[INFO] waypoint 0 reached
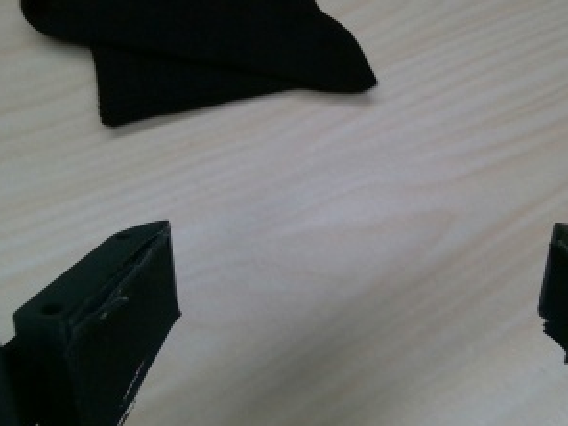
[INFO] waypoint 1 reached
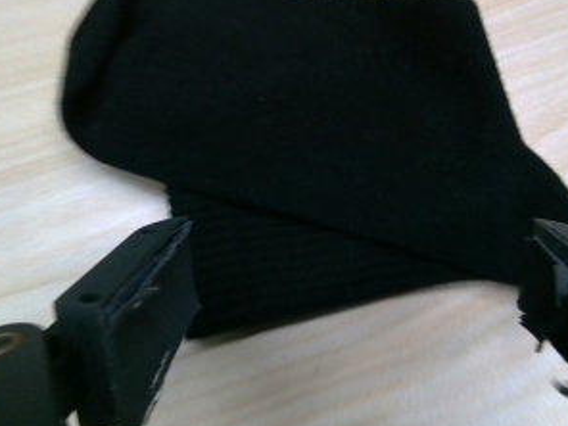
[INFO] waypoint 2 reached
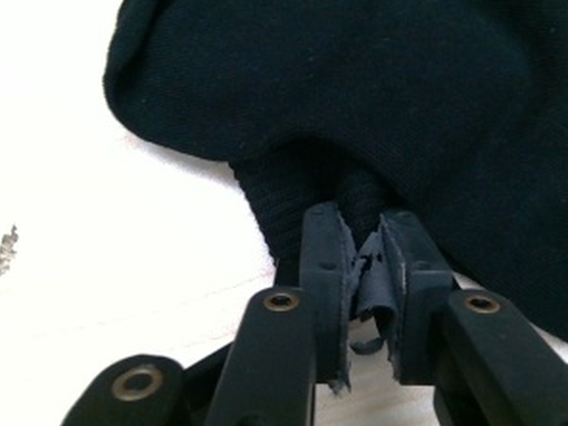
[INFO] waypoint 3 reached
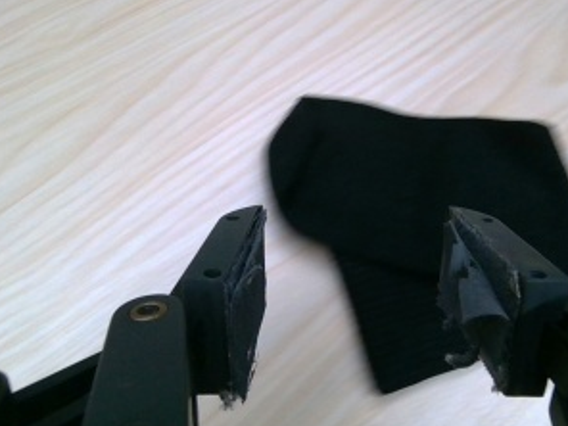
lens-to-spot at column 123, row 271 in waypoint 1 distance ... 73 mm
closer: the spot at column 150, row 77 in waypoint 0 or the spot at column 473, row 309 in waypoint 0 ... The spot at column 473, row 309 in waypoint 0
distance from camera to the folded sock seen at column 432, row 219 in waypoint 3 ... 182 mm
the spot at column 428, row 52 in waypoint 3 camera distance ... 223 mm
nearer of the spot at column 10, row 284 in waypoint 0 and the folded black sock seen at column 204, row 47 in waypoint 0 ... The spot at column 10, row 284 in waypoint 0
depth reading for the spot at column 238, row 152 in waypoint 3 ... 199 mm
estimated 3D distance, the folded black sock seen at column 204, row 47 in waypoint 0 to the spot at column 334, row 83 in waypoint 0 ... 65 mm
